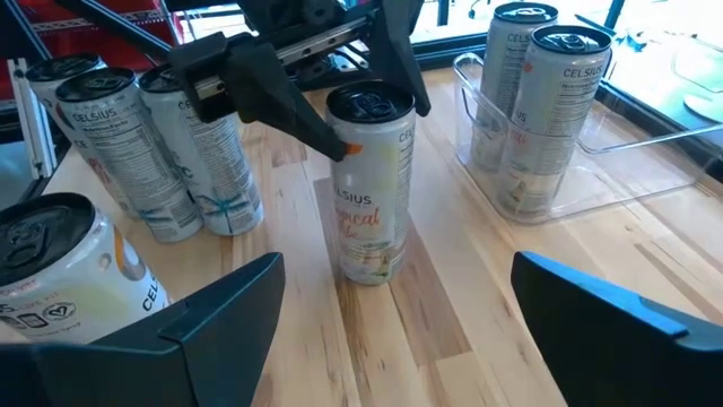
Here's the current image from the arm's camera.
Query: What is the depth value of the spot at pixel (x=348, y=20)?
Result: It's 24.4 centimeters away.
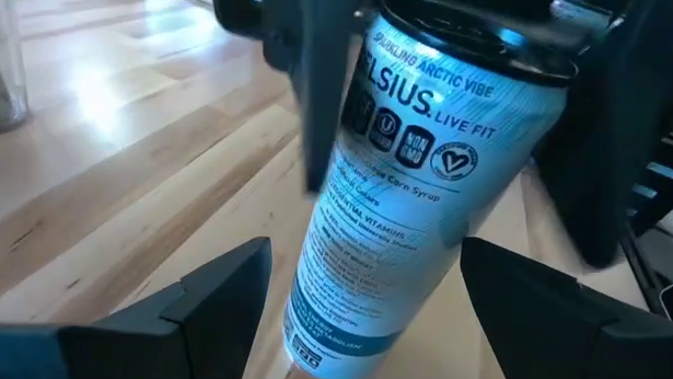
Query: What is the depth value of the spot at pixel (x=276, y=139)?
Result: It's 31.1 centimeters away.
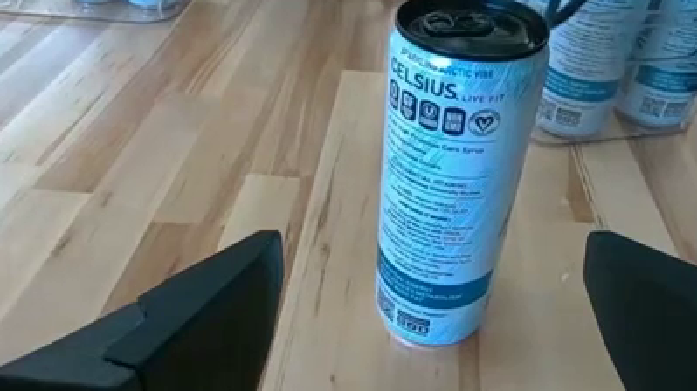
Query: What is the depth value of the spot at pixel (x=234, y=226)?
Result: It's 33.5 centimeters away.
